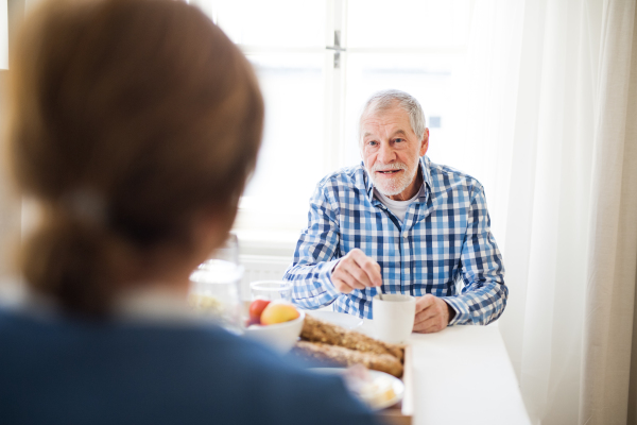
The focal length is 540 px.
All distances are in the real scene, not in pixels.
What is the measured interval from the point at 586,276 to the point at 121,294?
2.10m

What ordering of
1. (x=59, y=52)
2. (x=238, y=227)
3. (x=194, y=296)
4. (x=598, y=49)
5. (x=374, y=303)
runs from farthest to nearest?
(x=598, y=49) → (x=374, y=303) → (x=194, y=296) → (x=238, y=227) → (x=59, y=52)

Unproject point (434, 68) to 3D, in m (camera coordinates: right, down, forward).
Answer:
(0.59, -0.73, 2.78)

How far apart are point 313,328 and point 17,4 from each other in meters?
2.53

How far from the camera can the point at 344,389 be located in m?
0.41

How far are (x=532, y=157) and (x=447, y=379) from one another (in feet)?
5.02

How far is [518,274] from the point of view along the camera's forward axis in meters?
2.35

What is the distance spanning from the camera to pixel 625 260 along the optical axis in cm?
207

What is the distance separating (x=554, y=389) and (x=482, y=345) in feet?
4.25

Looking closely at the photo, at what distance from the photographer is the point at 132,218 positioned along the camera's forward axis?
1.37 ft

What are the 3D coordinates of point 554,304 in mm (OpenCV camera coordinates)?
(1016, 395, 2338)

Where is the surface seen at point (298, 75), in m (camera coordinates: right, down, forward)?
(-0.10, -0.73, 2.89)

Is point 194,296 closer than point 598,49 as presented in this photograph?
Yes

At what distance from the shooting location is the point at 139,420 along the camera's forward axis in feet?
1.18

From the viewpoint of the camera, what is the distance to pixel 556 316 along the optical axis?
2340 mm

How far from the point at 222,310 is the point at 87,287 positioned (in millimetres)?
410

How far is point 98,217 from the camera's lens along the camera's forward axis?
0.42m

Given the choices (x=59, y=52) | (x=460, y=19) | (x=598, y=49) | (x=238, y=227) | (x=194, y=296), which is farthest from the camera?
(x=460, y=19)

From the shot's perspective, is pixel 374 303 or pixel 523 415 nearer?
pixel 523 415

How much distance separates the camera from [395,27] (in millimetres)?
2764

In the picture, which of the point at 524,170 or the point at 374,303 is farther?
the point at 524,170

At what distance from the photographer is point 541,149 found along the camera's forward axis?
7.47 feet

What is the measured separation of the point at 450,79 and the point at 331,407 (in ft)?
8.52
